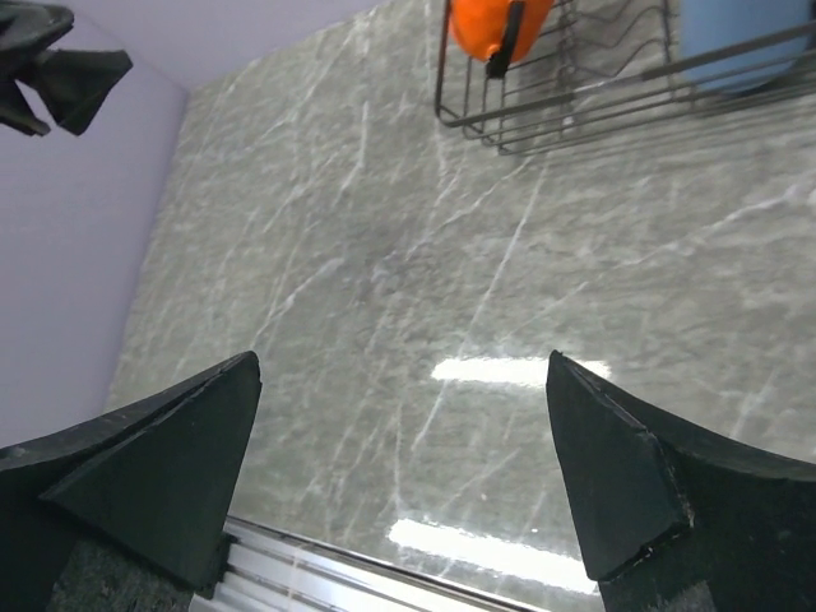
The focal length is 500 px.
(1) Compared with the jaws, is the light blue cup on the left or the right?
Solution: Right.
(2) Question for the scene: gripper goes 12 cm ahead in its facing direction — is the light blue cup still beyond it?
Solution: Yes.
